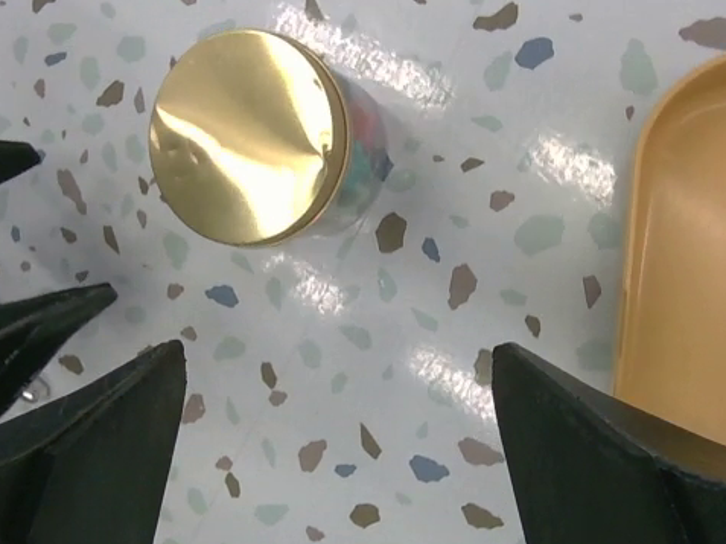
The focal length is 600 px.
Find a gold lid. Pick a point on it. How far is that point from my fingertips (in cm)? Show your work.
Where the fingertips would meet: pixel (336, 355), depth ≈ 14.9 cm
Gold lid: pixel (247, 140), depth ≈ 22.8 cm
Forward = object depth - fingertip depth = 22.8 - 14.9 = 7.9 cm
Right of the fingertips ≈ -3.5 cm
Down from the fingertips ≈ -7.2 cm
Distance = √(forward² + right² + down²) = √(7.9² + (-3.5)² + (-7.2)²) = 11.2 cm
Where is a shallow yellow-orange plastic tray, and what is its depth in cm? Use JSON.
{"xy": [717, 331], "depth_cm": 23.5}
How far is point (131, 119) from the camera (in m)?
0.326
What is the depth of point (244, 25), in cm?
29.7
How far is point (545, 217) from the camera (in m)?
0.257
